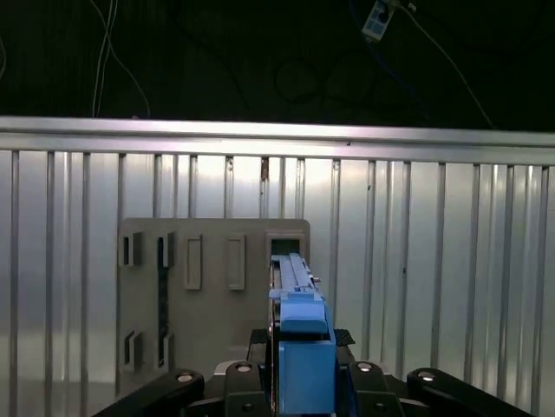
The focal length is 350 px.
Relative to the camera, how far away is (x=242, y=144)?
1.272ft

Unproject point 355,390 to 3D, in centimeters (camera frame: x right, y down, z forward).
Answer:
(2.3, 5.2, 10.0)

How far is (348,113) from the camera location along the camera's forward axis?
1.23 metres

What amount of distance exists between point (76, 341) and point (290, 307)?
36.2cm

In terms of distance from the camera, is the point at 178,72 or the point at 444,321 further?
the point at 178,72

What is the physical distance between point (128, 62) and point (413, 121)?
1042mm

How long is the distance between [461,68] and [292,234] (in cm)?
121.3

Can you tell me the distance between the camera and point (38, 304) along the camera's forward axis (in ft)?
1.27

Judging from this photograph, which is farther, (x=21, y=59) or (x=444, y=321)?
(x=21, y=59)

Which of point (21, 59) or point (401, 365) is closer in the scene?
point (401, 365)

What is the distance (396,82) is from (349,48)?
8.18 inches

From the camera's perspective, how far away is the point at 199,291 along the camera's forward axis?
37.9 cm

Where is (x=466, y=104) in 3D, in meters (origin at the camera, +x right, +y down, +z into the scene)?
(0.688, -0.388, 1.231)

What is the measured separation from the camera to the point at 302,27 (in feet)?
3.99

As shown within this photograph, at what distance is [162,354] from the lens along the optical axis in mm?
363

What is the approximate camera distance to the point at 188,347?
381 mm

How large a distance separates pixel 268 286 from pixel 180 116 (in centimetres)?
100.4

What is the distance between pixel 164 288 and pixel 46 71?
4.119 ft

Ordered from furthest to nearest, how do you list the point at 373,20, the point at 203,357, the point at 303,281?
the point at 373,20, the point at 203,357, the point at 303,281

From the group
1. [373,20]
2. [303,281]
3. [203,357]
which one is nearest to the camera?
[303,281]

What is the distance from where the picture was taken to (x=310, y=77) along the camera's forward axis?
4.006 ft

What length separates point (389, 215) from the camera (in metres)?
0.39

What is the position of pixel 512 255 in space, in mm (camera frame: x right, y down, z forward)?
(273, 50, 392)
